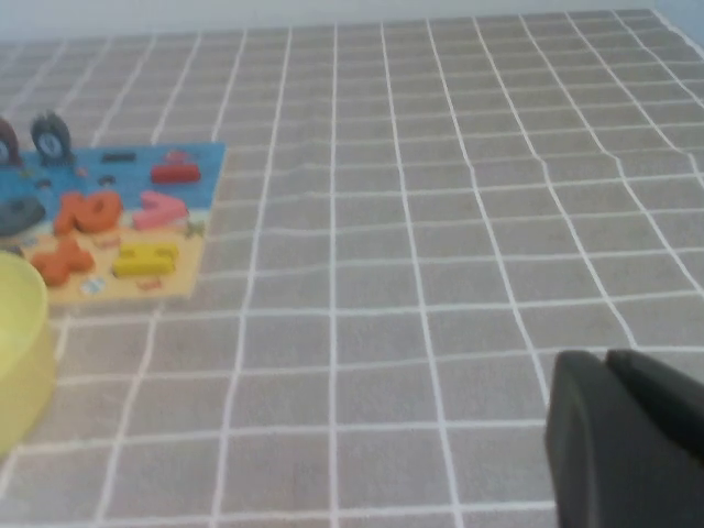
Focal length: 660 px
**does the surface at <397, 309> sit closer to the lens than the surface at <524, 397> does**
no

**The surface at <106, 160> or the orange plus @ <61, 261>: which one is nearer the camera?**
orange plus @ <61, 261>

**what depth is the surface at <623, 150> at
Use mm. Leave out the unit.**
464

**what depth is the surface at <338, 349> at
Use mm. Leave out the unit.**
333

**the surface at <627, 241> vs the surface at <552, 370>, which is further away**
surface at <627, 241>

**Length of the straight line joining the surface at <524, 397> and the orange plus @ <61, 261>? Use mm. Leave out the unit.**
269

